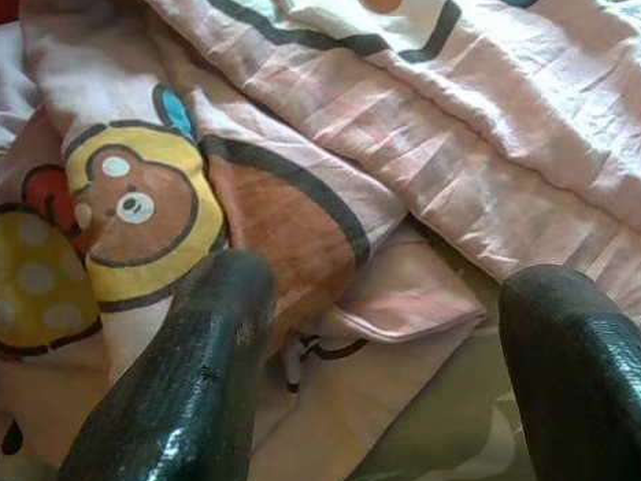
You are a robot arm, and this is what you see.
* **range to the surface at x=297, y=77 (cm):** 25.6
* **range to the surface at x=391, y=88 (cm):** 26.3
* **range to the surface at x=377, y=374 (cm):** 25.0
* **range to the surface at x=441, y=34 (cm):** 28.7
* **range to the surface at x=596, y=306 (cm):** 7.6
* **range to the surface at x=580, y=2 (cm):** 32.8
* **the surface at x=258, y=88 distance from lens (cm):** 25.0
